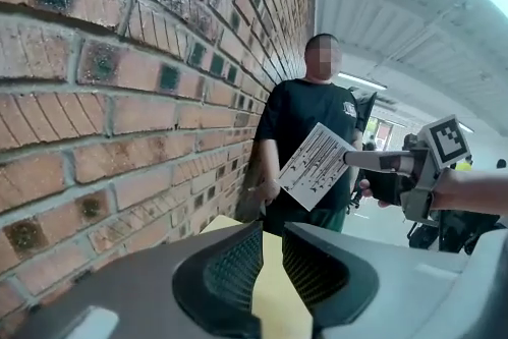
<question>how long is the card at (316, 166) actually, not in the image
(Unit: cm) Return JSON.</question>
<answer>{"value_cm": 13.4}</answer>
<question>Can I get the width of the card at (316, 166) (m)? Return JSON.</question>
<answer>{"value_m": 0.089}</answer>
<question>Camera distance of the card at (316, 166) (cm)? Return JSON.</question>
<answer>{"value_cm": 26.7}</answer>
